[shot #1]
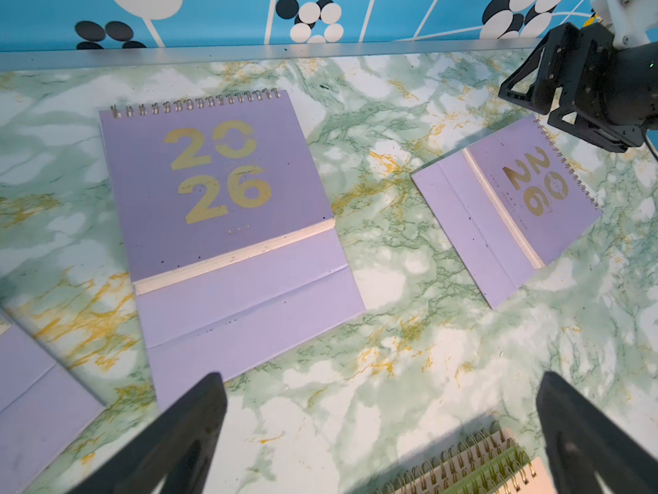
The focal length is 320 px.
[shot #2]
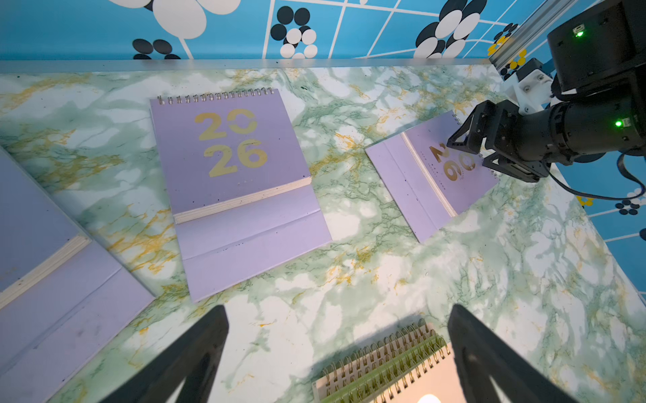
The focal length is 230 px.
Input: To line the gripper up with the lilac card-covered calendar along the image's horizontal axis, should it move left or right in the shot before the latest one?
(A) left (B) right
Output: B
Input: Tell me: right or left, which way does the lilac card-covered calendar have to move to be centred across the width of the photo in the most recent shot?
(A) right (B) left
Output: B
